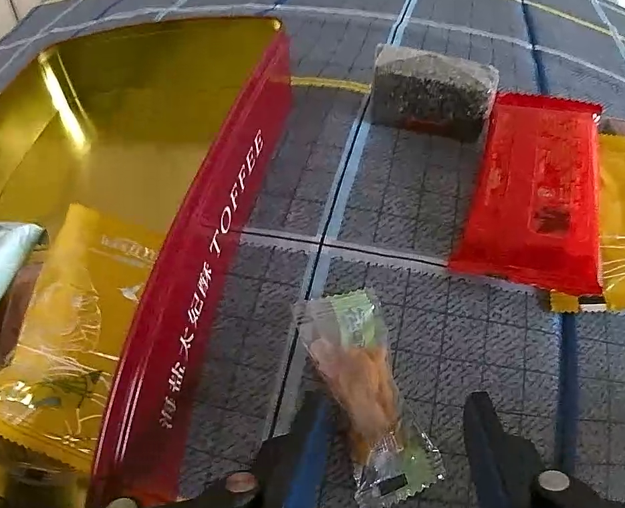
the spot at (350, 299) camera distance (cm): 15
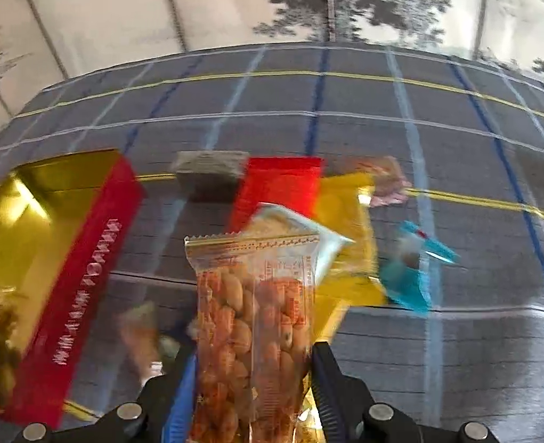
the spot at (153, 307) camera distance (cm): 21
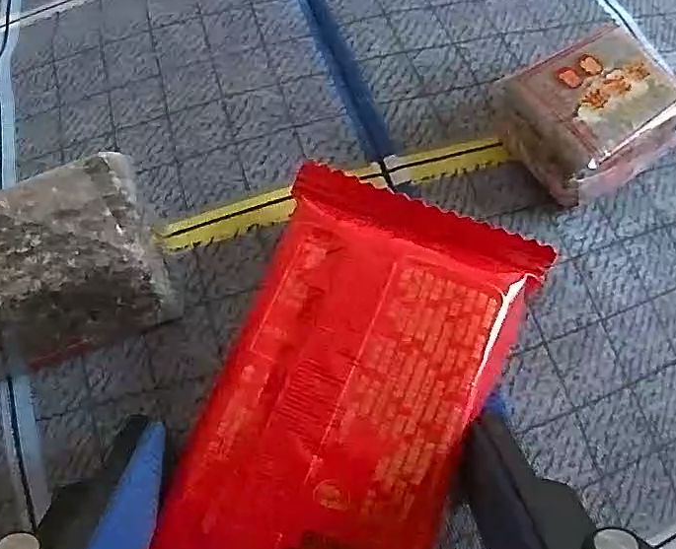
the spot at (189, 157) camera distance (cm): 16
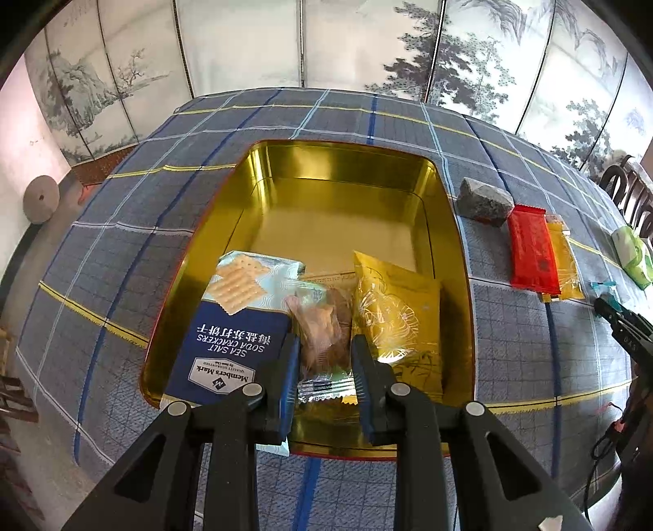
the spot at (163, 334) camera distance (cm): 12
